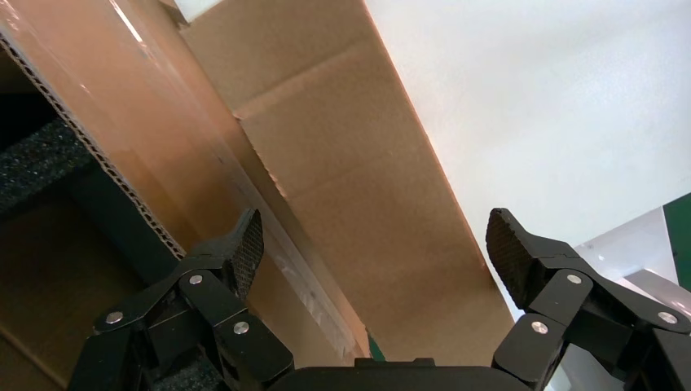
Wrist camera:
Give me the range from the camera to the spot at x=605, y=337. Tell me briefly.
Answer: From the viewpoint of this photo, the spot at x=605, y=337 is 9.8 cm away.
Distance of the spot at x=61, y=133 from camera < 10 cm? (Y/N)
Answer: N
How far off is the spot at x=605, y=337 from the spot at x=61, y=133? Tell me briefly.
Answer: From the spot at x=61, y=133 to the spot at x=605, y=337 it is 26.2 cm.
